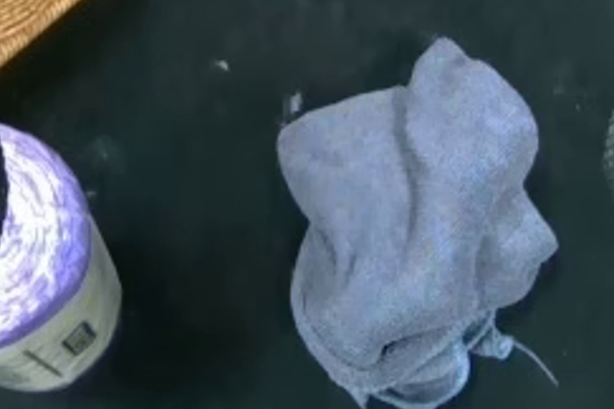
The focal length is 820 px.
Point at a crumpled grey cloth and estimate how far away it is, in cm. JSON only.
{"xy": [420, 253], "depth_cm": 26.8}
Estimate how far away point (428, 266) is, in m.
0.267
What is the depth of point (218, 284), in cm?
31.8
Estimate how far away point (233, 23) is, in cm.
35.9
